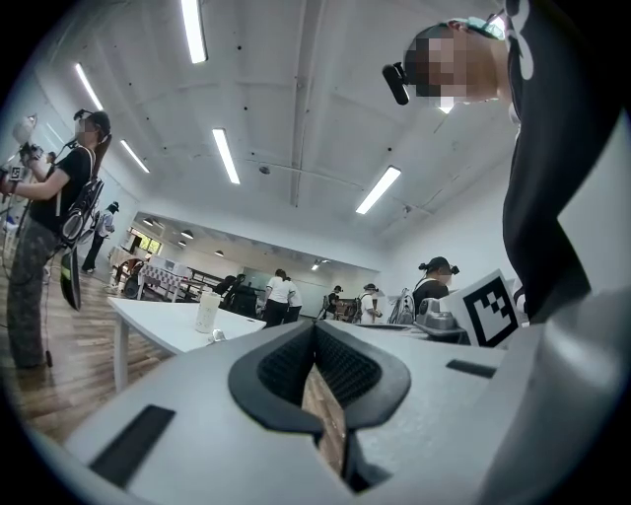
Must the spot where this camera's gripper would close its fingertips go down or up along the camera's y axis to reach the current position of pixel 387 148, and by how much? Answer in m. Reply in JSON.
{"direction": "up", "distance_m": 1.758}

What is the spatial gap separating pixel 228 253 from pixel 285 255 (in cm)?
226.6

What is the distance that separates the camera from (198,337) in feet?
1.56

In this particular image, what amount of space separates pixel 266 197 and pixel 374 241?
10.978 ft

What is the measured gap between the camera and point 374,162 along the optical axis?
2.38 meters

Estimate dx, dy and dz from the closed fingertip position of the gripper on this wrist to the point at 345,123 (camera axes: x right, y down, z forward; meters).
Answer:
(0.467, -2.018, 1.759)

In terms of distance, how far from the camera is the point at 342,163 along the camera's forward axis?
8.486ft

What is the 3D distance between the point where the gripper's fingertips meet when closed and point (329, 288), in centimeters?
548.9

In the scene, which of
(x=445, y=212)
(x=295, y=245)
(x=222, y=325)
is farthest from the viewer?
(x=295, y=245)

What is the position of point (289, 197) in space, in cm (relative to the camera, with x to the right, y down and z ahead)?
(-67.9, -141.1, 381.4)

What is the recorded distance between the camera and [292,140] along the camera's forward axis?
2217 mm

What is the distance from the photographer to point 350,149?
228.3 cm

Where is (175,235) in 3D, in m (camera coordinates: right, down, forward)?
(-5.839, -0.647, 4.911)

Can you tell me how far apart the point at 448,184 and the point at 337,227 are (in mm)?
2802

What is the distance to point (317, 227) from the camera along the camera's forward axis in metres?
4.01

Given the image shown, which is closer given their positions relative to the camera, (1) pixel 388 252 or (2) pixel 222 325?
(2) pixel 222 325

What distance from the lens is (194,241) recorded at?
510.8 centimetres

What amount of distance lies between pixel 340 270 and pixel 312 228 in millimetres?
2358

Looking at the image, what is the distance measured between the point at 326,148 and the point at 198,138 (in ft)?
9.79

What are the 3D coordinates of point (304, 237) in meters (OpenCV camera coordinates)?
(-0.280, -0.351, 3.869)

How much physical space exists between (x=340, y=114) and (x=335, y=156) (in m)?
0.79

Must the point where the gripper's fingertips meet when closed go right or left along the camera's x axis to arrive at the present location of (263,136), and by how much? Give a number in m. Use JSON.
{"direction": "left", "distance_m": 0.992}

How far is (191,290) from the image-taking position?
3.18 m

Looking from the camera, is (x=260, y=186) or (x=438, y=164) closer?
(x=438, y=164)

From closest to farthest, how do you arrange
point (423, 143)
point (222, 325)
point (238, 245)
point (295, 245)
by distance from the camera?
point (222, 325) → point (423, 143) → point (295, 245) → point (238, 245)

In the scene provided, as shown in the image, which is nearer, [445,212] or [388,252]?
[445,212]

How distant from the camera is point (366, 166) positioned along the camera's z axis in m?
2.51
